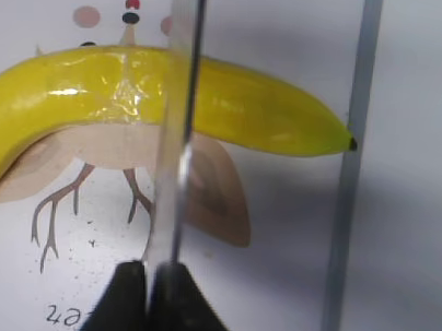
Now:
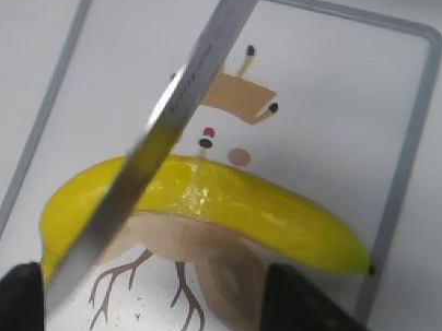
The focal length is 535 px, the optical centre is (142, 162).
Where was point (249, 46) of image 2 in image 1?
out of view
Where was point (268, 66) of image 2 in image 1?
out of view
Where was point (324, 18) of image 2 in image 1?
out of view
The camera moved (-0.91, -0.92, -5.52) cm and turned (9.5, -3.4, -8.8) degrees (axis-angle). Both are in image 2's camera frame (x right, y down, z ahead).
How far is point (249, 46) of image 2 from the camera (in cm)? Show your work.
Match in image 1: out of view, so can't triangulate
Estimated depth: about 32.9 cm
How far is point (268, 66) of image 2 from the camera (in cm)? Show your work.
Match in image 1: out of view, so can't triangulate
Estimated depth: about 32.4 cm
